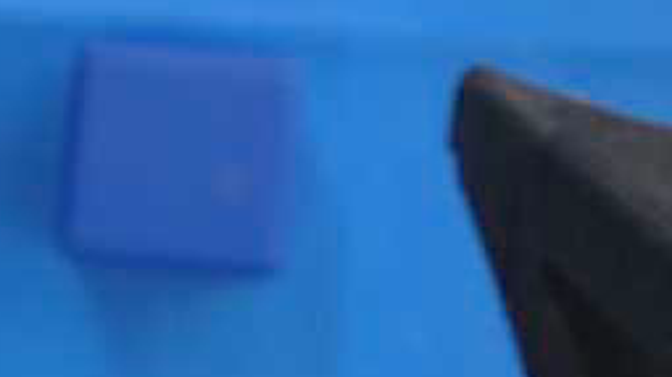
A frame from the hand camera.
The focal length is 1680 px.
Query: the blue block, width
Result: The blue block: about 41 mm.
